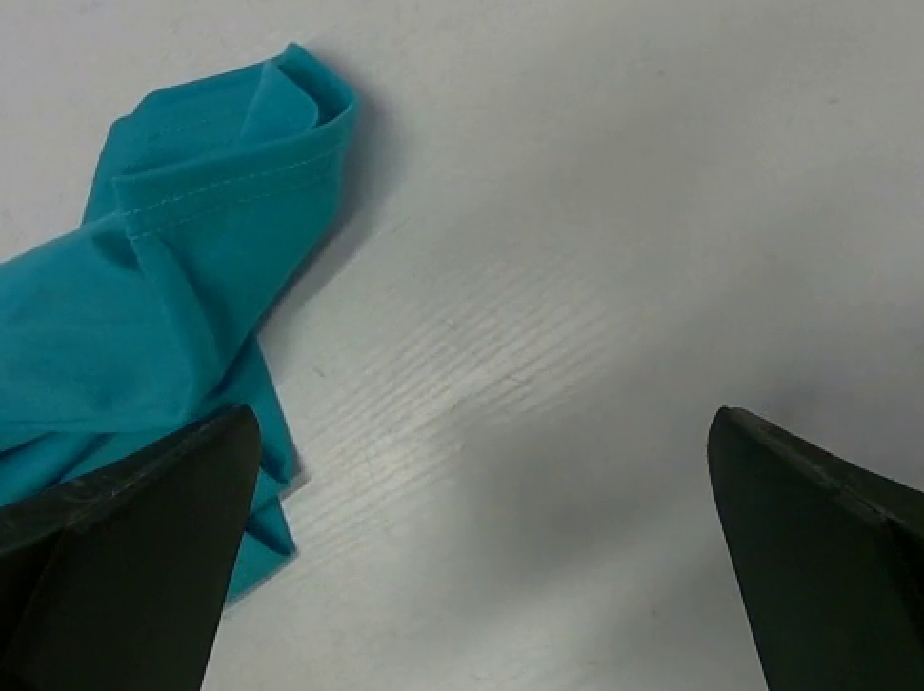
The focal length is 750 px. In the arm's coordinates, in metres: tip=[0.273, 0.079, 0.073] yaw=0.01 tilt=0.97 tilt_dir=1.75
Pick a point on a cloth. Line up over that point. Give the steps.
Cloth: at (50, 364)
Where the gripper would land: (531, 402)
Error right in the picture ≈ -0.141 m
Error up in the picture ≈ 0.010 m
Picture right, in the arm's axes = (cos(yaw), sin(yaw)) = (cos(0.01), sin(0.01)) = (1.000, 0.010)
Picture up, in the arm's axes = (-sin(yaw), cos(yaw)) = (-0.010, 1.000)
Move = error right × picture right + error up × picture up = -0.141 × (1.000, 0.010) + 0.010 × (-0.010, 1.000) = (-0.141, 0.009) m
Goal = tip + move = (0.273, 0.079) + (-0.141, 0.009) = (0.132, 0.088) m
Distance to move = √((-0.141)² + 0.009²) = 0.141 m
Lined up to begin with (within 0.02 m)? 0.141 ≥ 0.02, so no
